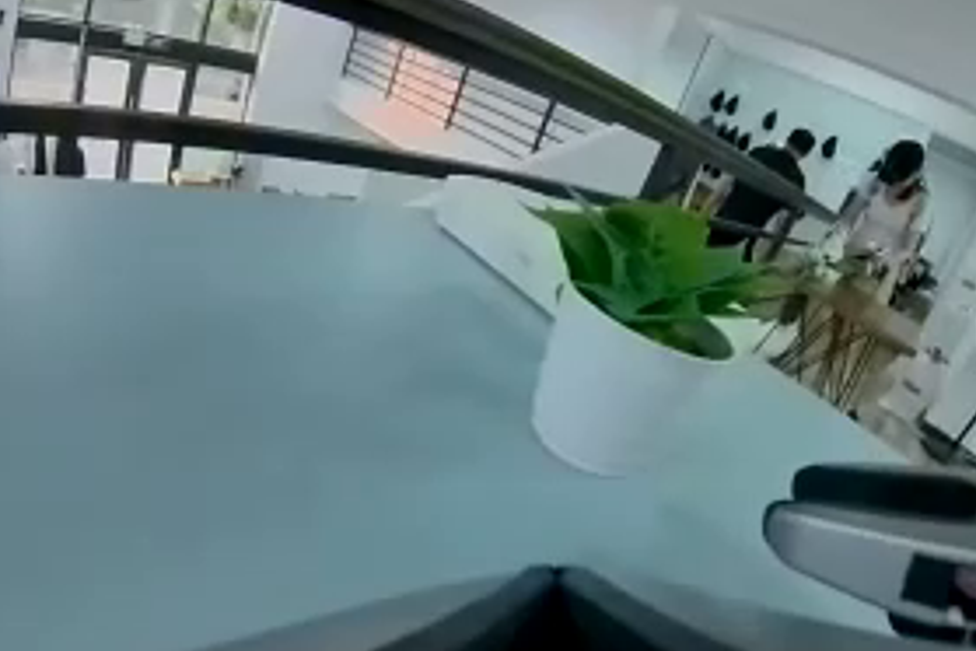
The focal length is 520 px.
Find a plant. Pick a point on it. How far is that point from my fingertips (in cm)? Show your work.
Where the fingertips would meet: pixel (574, 547), depth ≈ 11.0 cm
Plant: pixel (638, 264), depth ≈ 27.5 cm
Ahead = object depth − fingertip depth = 27.5 − 11.0 = 16.5 cm
Right of the fingertips ≈ 4.5 cm
Down from the fingertips ≈ -7.5 cm
Total distance = √(ahead² + right² + down²) = √(16.5² + 4.5² + (-7.5)²) = 18.7 cm
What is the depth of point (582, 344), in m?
0.274
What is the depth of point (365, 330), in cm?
34.2
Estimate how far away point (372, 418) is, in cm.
26.8
